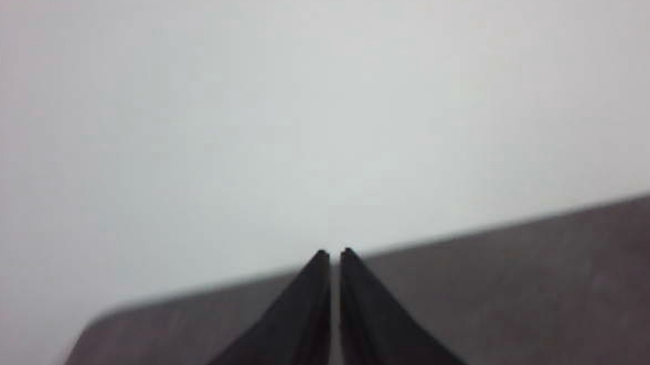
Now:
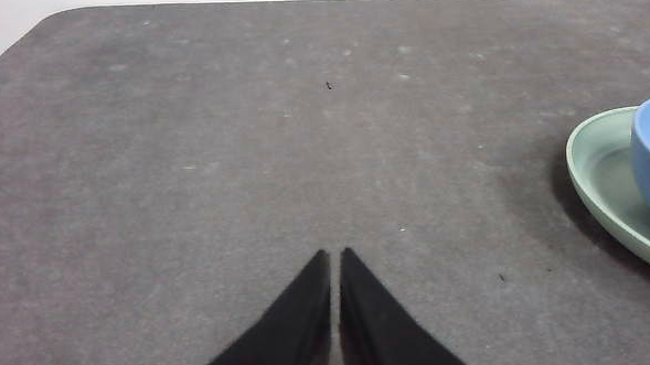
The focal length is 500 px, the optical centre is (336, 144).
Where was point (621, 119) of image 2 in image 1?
out of view
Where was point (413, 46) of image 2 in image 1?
hidden
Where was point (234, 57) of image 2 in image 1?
hidden
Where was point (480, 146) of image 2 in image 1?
out of view
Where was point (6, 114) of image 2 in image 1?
out of view
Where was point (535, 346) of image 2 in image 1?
out of view
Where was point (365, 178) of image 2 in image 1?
out of view
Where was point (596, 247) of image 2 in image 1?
out of view
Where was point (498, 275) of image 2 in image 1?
out of view
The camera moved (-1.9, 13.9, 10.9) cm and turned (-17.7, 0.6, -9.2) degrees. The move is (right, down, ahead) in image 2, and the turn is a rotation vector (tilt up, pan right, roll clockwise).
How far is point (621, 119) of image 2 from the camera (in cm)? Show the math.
In image 1: out of view, so can't triangulate
Depth: about 35.3 cm
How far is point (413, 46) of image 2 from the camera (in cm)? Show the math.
In image 1: hidden, so can't triangulate
Depth: about 55.8 cm
